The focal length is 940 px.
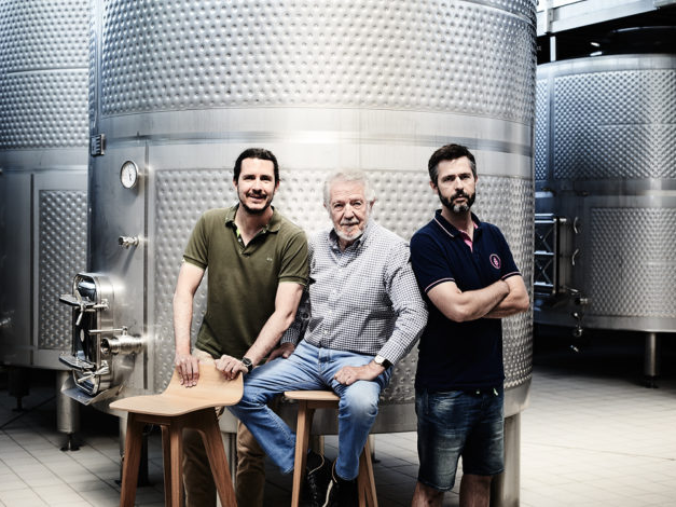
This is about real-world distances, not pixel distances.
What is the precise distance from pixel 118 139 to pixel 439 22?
5.09 ft

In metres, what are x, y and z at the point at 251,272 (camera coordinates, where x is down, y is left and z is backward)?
(0.07, 0.34, -3.68)

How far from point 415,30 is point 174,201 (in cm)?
127

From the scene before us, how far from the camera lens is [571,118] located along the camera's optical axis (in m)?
8.50

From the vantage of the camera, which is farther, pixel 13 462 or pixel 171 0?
pixel 13 462

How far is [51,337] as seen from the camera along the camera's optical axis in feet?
20.4

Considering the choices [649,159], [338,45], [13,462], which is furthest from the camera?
[649,159]

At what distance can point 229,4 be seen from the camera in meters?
3.95

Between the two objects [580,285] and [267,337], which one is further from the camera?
[580,285]

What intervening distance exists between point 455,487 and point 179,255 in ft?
7.01

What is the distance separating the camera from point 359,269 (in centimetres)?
358

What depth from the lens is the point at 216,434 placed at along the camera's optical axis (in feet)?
11.2

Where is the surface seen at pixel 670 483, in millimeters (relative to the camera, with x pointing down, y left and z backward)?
(1268, -1829, -5173)

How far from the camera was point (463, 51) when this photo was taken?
162 inches

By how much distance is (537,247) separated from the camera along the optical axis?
28.7 feet

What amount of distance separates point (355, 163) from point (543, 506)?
2.08 metres

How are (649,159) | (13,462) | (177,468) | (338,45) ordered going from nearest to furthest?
(177,468) < (338,45) < (13,462) < (649,159)

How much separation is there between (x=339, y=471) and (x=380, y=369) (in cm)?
40

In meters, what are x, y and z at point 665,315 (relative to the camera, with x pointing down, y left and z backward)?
(0.53, -2.81, -8.05)

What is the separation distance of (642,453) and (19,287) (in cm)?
415

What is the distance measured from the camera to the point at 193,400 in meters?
3.38

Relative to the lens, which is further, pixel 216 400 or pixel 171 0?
pixel 171 0

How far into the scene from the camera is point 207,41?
3989 mm
